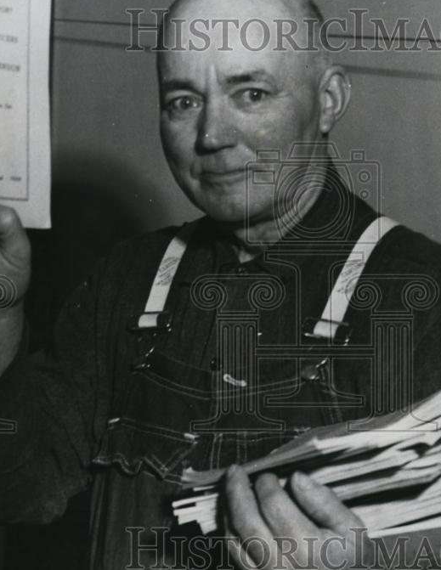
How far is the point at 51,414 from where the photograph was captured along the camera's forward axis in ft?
3.92

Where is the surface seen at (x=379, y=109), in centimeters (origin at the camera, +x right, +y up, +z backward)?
(19, 21, -117)

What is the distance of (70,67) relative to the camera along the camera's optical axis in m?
1.21

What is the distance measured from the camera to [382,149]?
1164mm

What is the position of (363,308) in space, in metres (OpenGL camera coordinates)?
(0.16, -0.03, -1.14)

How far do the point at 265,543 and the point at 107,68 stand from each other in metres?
0.59

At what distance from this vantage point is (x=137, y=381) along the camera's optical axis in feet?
3.83

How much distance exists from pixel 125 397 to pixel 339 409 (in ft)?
0.83

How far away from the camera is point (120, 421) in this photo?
117 cm

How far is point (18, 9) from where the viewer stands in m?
1.22

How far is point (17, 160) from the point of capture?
3.99ft

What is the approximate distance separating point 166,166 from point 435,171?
319 millimetres

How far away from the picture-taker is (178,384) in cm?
116

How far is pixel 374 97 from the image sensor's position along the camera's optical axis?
117 cm

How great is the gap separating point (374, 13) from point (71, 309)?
51 cm

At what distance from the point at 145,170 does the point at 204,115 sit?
0.10 m

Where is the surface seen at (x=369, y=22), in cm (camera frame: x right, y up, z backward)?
(18, 31, -118)

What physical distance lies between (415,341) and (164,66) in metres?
0.44
